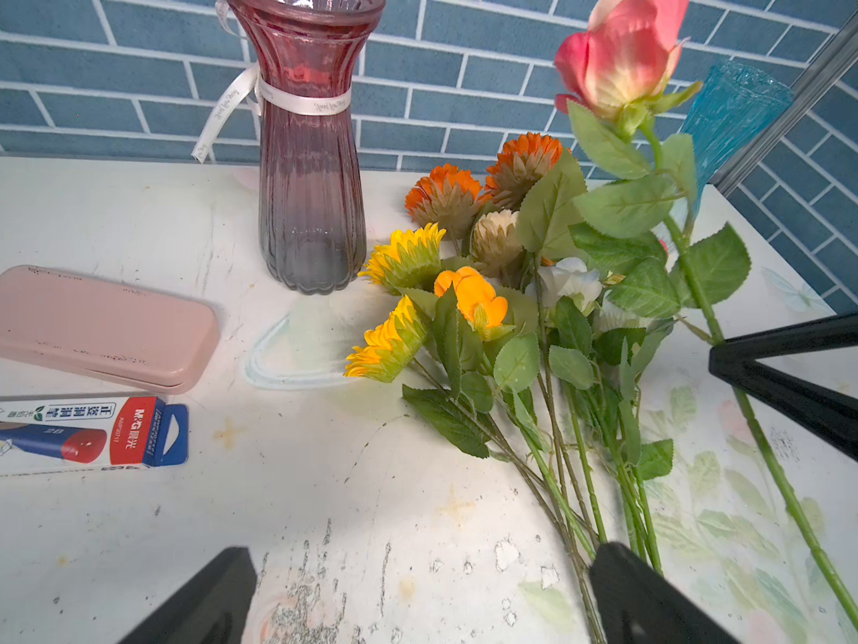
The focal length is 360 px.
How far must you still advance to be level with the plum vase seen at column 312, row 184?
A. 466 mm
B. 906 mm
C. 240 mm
C. 240 mm
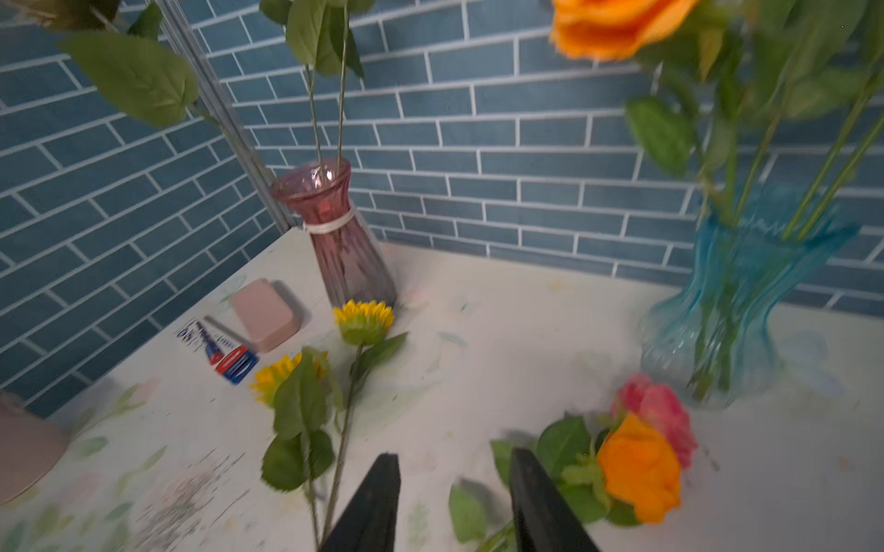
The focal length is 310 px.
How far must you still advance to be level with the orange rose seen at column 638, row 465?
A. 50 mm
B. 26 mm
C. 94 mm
C. 94 mm
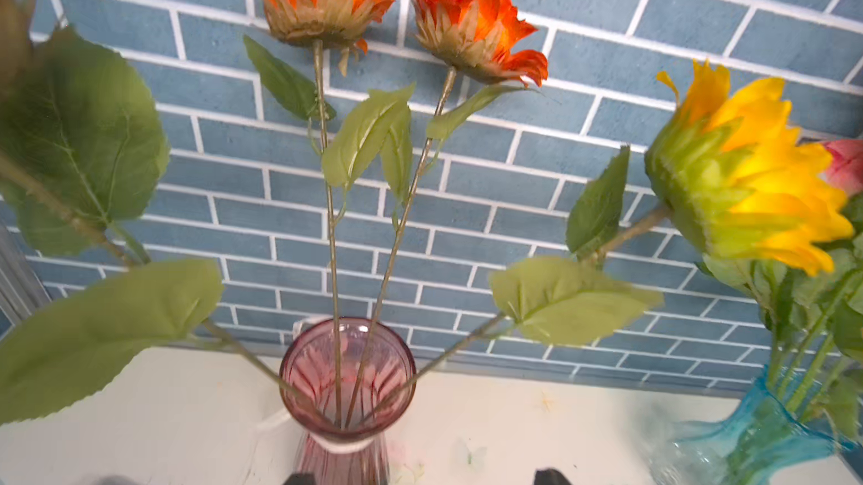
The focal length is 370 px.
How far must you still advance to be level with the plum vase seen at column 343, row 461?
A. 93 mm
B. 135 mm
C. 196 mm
B. 135 mm
